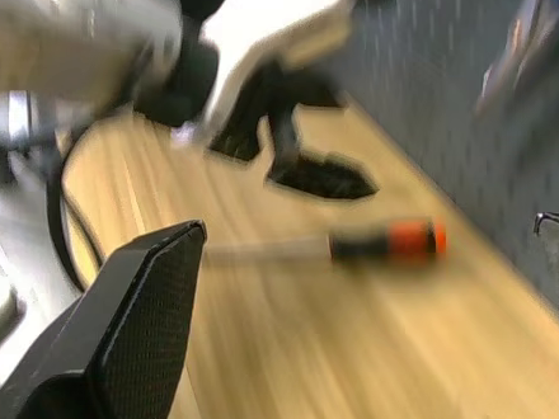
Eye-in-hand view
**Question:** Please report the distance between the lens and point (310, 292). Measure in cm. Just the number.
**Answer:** 35.8

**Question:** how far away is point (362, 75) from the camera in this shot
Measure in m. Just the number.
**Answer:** 0.500

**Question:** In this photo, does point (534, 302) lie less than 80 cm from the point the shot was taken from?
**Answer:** yes

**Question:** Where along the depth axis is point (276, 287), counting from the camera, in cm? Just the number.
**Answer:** 36.4

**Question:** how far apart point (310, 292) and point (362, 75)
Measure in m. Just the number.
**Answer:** 0.249

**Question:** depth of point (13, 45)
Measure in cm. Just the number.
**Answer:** 19.6

